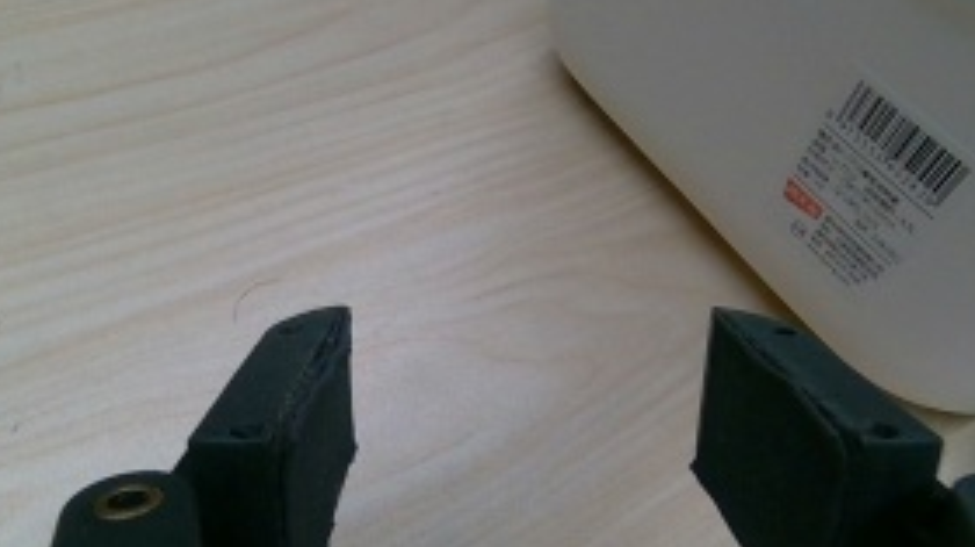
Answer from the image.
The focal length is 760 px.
Hey, how wide's the barcode sticker at [879, 175]?
1: 2.7 cm 2: 12.6 cm 3: 5.8 cm
1: 2.7 cm

How far does the camera sit from the barcode sticker at [879, 175]?
1: 23.1 cm 2: 39.4 cm 3: 13.6 cm
3: 13.6 cm

